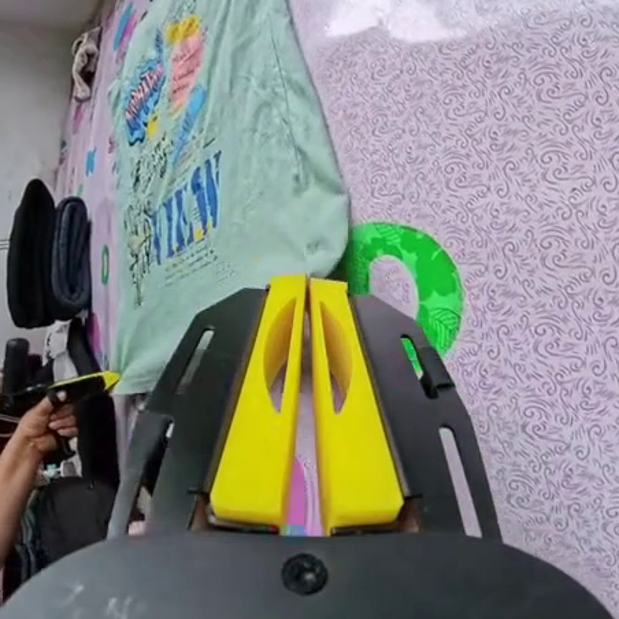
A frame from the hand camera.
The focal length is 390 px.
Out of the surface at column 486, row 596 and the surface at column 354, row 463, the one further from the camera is the surface at column 354, row 463.
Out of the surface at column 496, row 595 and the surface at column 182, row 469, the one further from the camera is the surface at column 182, row 469.
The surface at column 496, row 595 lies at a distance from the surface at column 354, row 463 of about 34 mm.
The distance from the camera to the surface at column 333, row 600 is 44 mm.
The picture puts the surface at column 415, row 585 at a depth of 46 mm.
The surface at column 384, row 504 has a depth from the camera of 63 mm.
